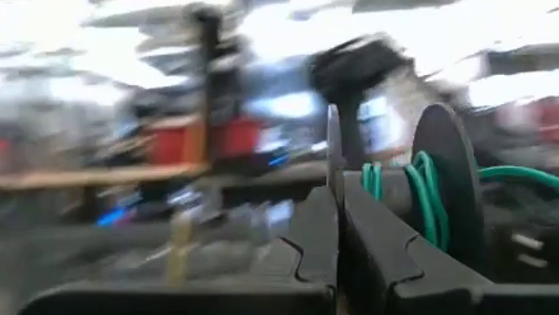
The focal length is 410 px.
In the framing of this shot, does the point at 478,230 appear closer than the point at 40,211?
Yes

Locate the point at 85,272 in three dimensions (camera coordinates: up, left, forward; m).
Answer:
(-0.613, 1.037, 2.269)

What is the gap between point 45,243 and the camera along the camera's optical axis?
6.918 ft

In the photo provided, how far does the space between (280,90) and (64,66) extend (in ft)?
13.36

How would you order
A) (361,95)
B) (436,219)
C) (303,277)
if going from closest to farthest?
(303,277), (436,219), (361,95)

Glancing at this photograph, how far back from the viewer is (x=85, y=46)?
4.28m

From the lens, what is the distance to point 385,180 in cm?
12.7

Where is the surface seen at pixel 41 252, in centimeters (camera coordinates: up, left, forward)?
(-48.0, 121.5, 216.0)

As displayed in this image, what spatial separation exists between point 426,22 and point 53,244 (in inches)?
142.99

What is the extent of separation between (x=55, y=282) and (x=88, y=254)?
0.649 feet

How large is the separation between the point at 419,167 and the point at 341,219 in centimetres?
5.3

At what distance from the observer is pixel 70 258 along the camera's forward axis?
2256mm

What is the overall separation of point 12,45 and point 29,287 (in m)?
3.06

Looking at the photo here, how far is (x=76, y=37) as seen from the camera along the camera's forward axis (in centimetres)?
426.0

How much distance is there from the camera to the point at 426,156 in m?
0.13

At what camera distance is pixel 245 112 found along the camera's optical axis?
31.56 inches

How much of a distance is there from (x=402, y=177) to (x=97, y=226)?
2.26 m

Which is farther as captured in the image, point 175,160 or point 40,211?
point 40,211

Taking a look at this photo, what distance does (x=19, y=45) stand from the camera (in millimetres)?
4160

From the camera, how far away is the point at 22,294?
2103 mm

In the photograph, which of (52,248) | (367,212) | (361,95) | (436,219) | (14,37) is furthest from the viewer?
(14,37)

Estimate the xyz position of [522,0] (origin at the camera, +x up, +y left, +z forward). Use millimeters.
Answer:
(1523, -2364, 3801)

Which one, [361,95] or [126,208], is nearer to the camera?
[361,95]
